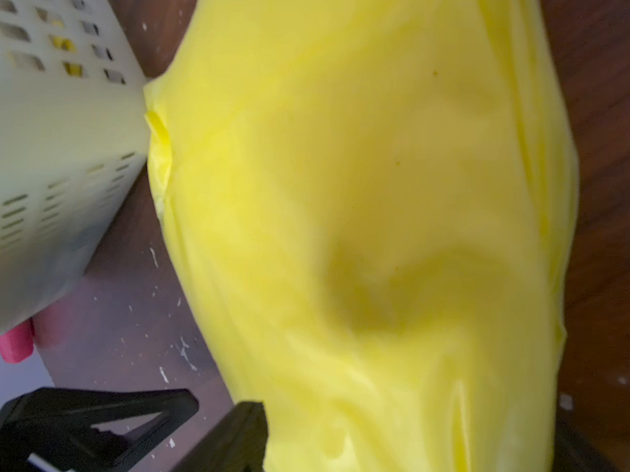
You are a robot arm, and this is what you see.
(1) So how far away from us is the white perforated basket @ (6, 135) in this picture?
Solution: ~11.6 cm
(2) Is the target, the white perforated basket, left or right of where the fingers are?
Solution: left
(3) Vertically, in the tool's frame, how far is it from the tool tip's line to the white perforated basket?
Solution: up: 6.1 cm
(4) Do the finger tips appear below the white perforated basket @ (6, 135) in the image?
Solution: yes
